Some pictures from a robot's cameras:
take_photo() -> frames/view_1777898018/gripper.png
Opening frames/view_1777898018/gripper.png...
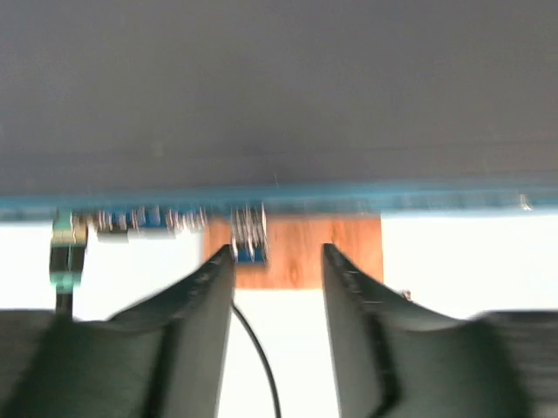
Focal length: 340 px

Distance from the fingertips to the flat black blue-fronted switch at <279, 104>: 0.062 metres.
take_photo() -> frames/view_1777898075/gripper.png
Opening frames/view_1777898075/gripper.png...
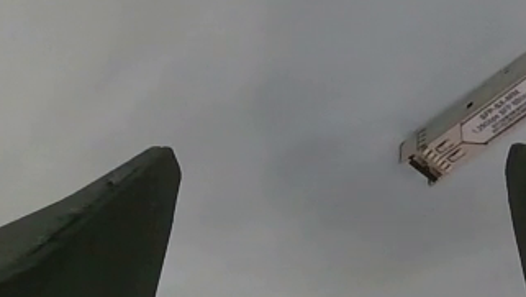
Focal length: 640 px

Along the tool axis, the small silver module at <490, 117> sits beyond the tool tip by 0.031 metres.
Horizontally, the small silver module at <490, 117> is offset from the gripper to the right.
